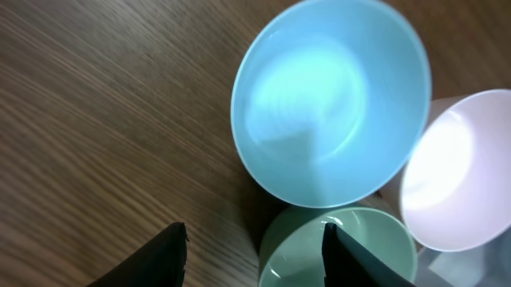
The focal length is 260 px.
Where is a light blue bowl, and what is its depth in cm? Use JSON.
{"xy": [331, 100], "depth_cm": 19.1}
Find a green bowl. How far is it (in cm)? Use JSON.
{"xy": [378, 233], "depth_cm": 20.5}
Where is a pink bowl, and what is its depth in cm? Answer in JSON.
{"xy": [458, 179], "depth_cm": 22.5}
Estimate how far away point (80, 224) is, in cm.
18.1
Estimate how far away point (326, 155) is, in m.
0.199
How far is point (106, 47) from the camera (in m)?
0.157
